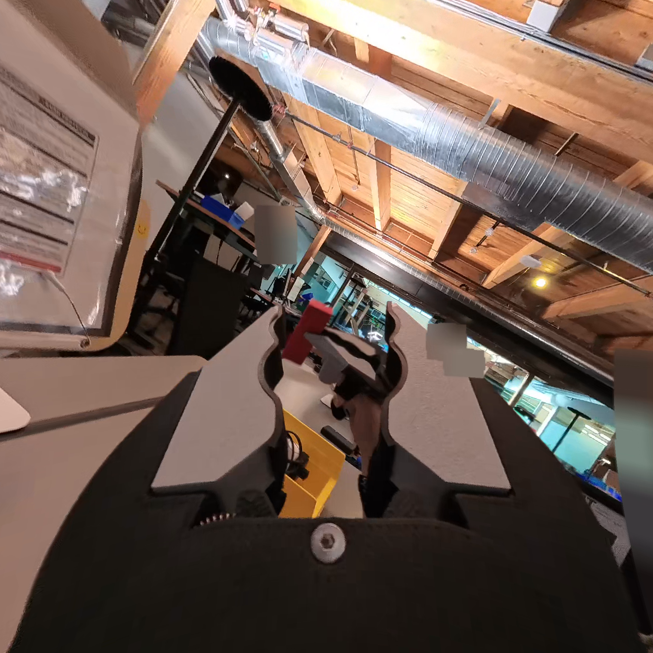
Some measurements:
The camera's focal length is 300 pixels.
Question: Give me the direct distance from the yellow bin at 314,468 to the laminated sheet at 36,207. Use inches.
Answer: 23.1

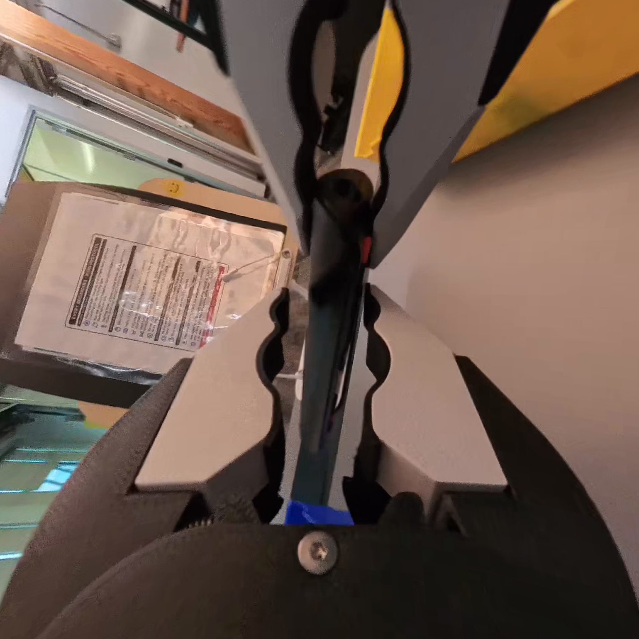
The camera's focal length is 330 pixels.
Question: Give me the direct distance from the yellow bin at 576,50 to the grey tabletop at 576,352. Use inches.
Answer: 8.7

